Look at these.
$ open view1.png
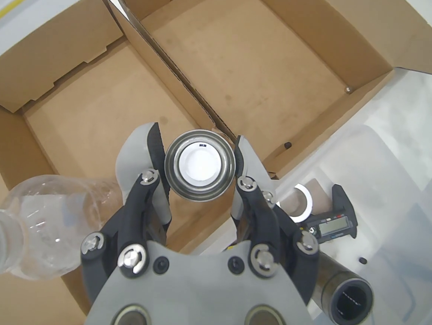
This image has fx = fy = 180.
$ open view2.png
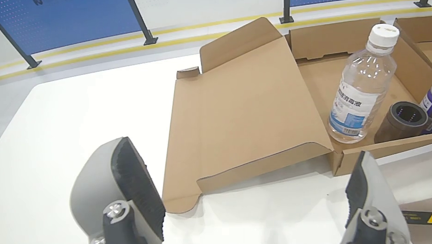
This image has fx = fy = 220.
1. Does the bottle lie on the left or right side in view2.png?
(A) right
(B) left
(A) right
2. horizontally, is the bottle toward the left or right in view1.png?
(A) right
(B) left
(B) left
